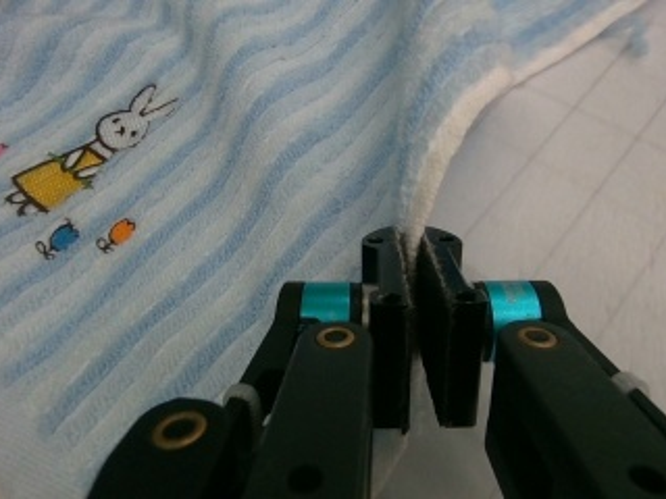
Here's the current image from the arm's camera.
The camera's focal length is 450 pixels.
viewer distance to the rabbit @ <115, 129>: 6.2 in.
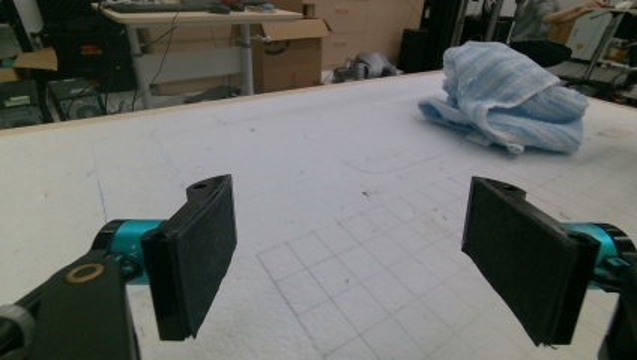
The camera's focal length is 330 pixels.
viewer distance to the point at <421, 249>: 8.0 in.
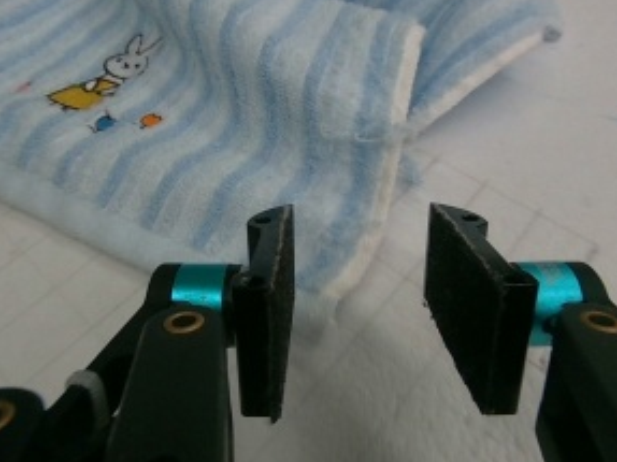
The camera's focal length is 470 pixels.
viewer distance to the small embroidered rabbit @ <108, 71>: 8.0 in.
